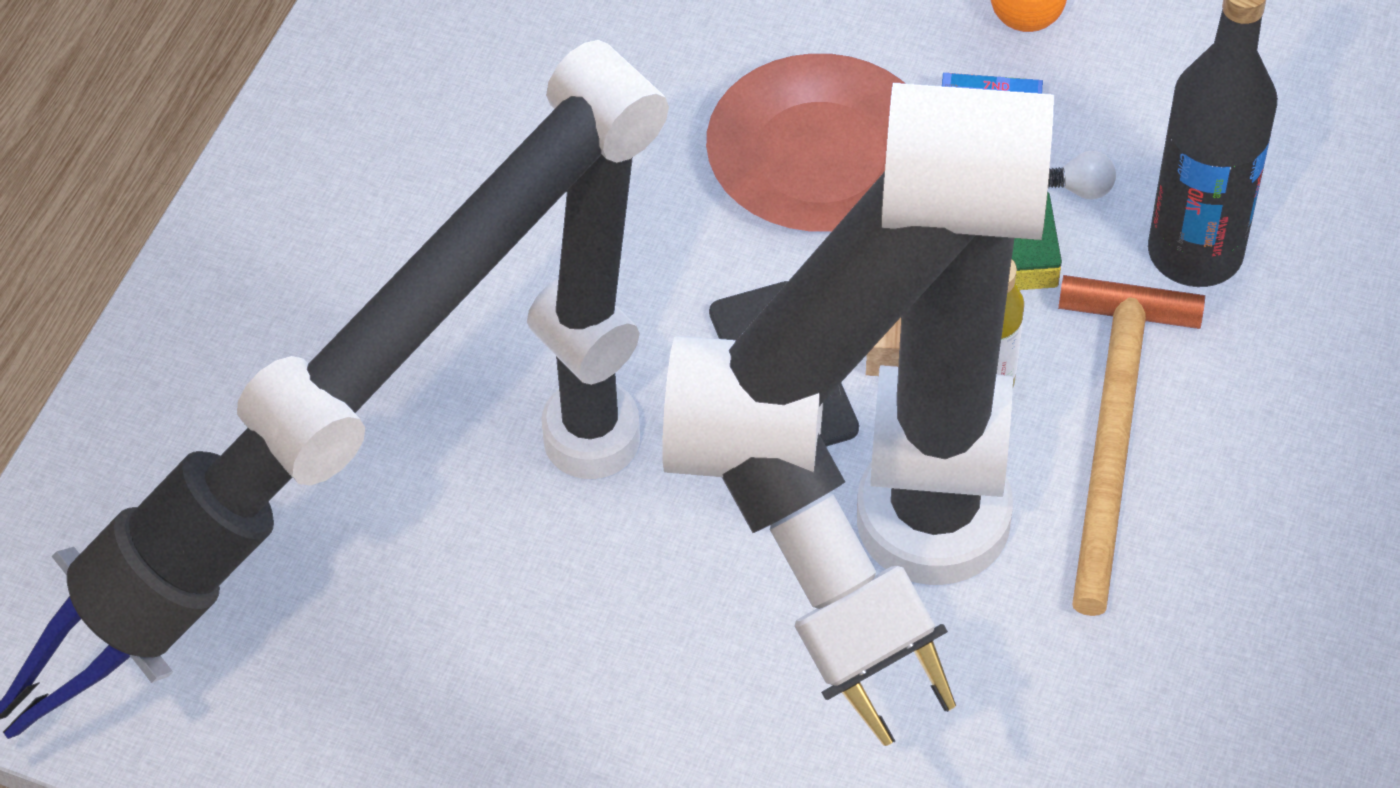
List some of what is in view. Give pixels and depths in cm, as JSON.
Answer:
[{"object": "bottle", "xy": [1214, 154], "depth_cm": 227.8}, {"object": "hammer", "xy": [1116, 412], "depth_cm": 231.7}]

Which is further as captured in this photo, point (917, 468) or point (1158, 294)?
point (1158, 294)

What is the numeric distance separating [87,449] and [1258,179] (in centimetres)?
90.7

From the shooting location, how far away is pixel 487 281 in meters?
2.426

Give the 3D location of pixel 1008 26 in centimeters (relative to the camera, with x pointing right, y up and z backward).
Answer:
(25.4, 30.3, -255.0)

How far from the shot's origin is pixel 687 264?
7.981 ft

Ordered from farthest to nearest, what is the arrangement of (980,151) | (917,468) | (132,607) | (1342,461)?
(1342,461)
(917,468)
(132,607)
(980,151)

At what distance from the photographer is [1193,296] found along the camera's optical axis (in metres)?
2.376

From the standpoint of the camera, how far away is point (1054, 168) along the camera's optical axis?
97.69 inches

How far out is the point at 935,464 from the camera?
2159 mm

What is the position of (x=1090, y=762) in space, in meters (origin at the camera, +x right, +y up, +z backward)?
(0.275, -0.260, -2.181)

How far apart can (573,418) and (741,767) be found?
0.292 m

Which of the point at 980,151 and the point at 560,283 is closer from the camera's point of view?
the point at 980,151

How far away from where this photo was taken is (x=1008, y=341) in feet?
7.525

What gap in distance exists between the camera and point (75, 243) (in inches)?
131.25

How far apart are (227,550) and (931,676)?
449mm

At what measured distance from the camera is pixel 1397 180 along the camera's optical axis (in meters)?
2.469

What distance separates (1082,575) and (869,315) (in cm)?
46.1
